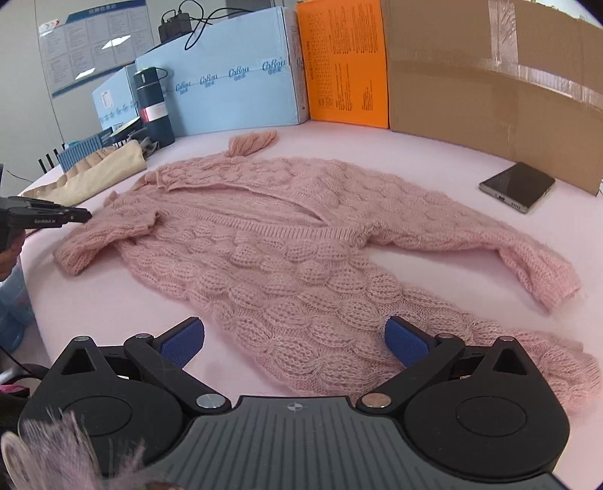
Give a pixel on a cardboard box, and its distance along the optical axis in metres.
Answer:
(490,75), 0.286 metres

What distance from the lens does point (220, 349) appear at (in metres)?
0.164

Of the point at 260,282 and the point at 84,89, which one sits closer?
the point at 260,282

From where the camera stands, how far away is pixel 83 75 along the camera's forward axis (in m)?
1.588

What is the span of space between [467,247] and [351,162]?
0.226 metres

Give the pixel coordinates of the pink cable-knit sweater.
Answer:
(286, 241)

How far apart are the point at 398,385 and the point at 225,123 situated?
698 mm

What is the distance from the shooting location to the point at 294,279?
0.637 ft

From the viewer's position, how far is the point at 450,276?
185mm

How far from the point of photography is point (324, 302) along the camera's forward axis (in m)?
0.173

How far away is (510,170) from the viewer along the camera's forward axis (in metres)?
0.304

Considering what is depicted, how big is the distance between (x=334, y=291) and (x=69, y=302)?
253mm

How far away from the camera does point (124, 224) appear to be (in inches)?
10.51

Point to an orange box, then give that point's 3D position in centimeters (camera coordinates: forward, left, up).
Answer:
[342, 63], at (46.3, -10.0, 37.3)

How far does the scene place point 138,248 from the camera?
0.838 feet

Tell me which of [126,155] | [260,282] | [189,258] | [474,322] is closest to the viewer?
[474,322]

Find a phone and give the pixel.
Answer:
(518, 186)

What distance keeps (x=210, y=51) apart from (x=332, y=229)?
0.574 meters

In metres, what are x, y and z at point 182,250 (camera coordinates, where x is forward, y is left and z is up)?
(0.244, 0.100, 0.002)

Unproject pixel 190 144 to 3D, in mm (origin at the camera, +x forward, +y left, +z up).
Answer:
(611, 245, 258)

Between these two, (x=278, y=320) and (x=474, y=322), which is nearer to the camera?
(x=474, y=322)
